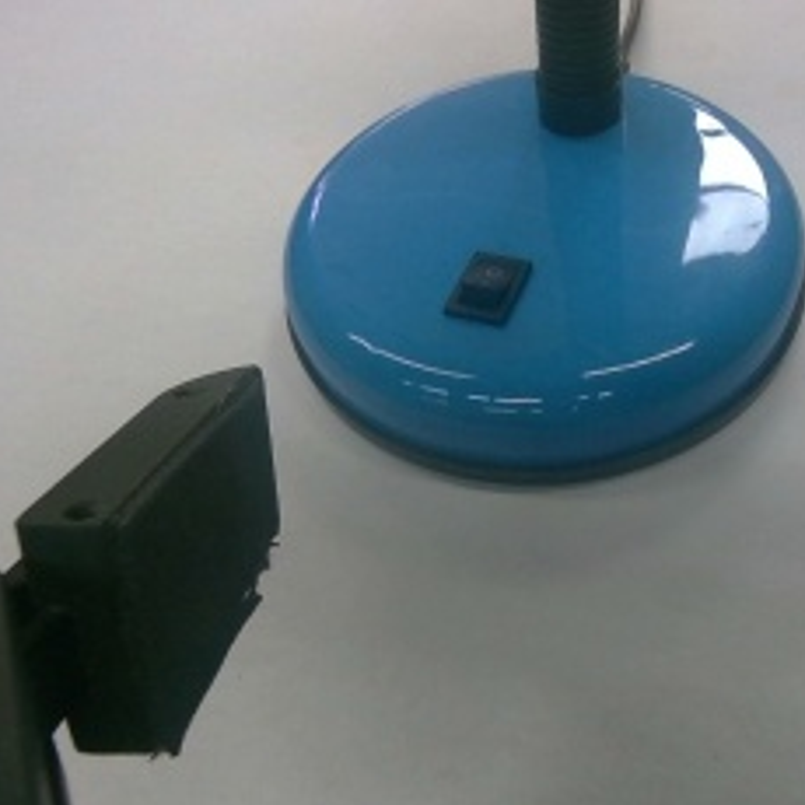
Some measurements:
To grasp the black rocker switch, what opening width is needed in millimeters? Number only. 14
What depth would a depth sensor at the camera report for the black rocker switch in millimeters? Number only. 176
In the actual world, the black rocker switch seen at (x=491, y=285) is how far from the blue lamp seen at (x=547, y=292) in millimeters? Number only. 14
